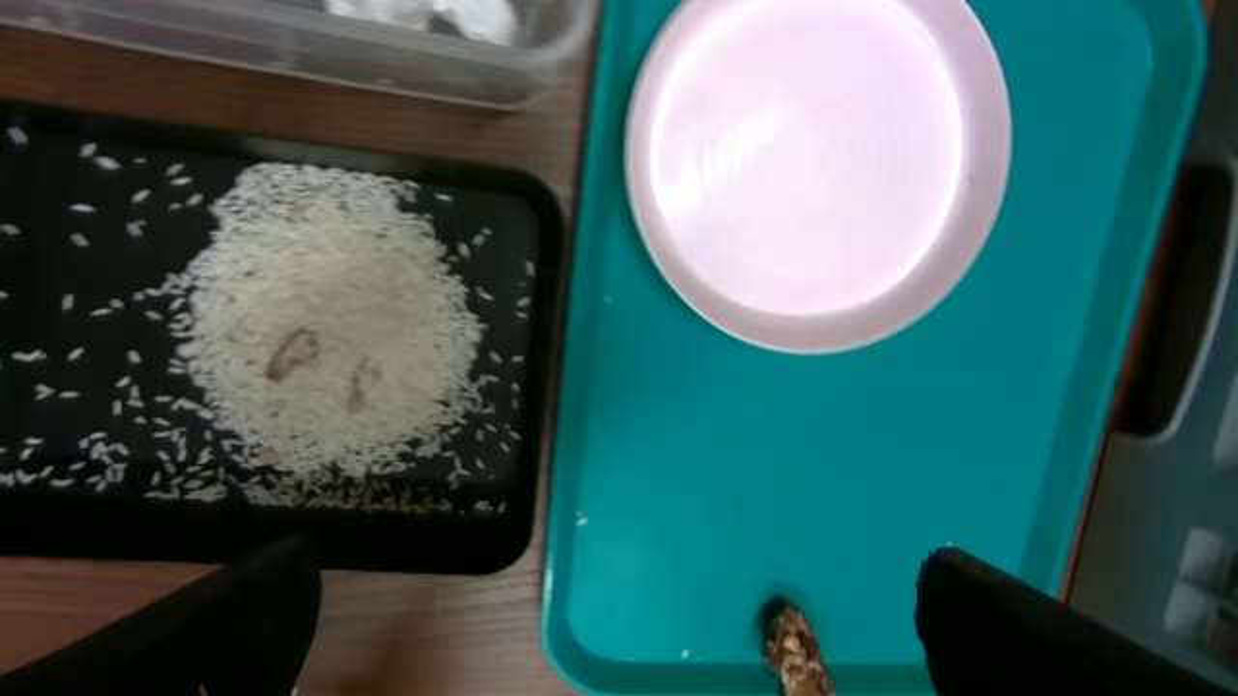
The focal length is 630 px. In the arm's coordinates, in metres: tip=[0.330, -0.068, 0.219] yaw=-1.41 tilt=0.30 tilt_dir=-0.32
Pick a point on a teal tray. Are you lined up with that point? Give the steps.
Teal tray: at (766, 472)
Where the gripper would land: (555, 335)
Gap right in the picture ≈ 0.115 m
Gap up in the picture ≈ -0.077 m
Picture right, in the arm's axes = (cos(yaw), sin(yaw)) = (cos(-1.41), sin(-1.41)) = (0.160, -0.987)
Picture up, in the arm's axes = (-sin(yaw), cos(yaw)) = (0.987, 0.160)
Move = gap right × picture right + gap up × picture up = 0.115 × (0.160, -0.987) + (-0.077) × (0.987, 0.160) = (-0.058, -0.126) m
New position = tip + move = (0.330, -0.068) + (-0.058, -0.126) = (0.272, -0.194) m
Distance to move = √((-0.058)² + (-0.126)²) = 0.139 m
Lined up (within 0.02 m)? 0.139 ≥ 0.02, so no
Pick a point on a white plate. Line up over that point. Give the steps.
White plate: at (819, 116)
Where the gripper would land: (555, 335)
Gap right in the picture ≈ 0.129 m
Gap up in the picture ≈ 0.107 m
Picture right, in the arm's axes = (cos(yaw), sin(yaw)) = (cos(-1.41), sin(-1.41)) = (0.160, -0.987)
Picture up, in the arm's axes = (-sin(yaw), cos(yaw)) = (0.987, 0.160)
Move = gap right × picture right + gap up × picture up = 0.129 × (0.160, -0.987) + 0.107 × (0.987, 0.160) = (0.126, -0.110) m
New position = tip + move = (0.330, -0.068) + (0.126, -0.110) = (0.456, -0.178) m
Distance to move = √(0.126² + (-0.110)²) = 0.167 m
Already lined up (within 0.02 m)? 0.167 ≥ 0.02, so no
